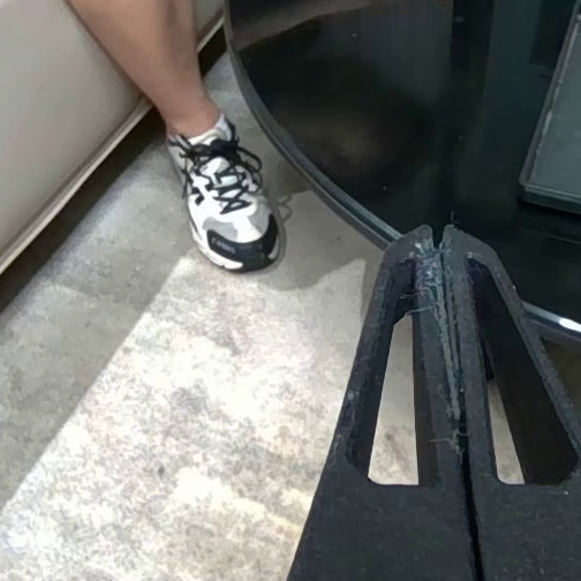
Ignore everything else; how wide is the shoe near (231, 214), in m? Round it. Number only.
=> 0.10
Please, the length of the shoe near (231, 214), in m? Round it. Number only.
=> 0.19
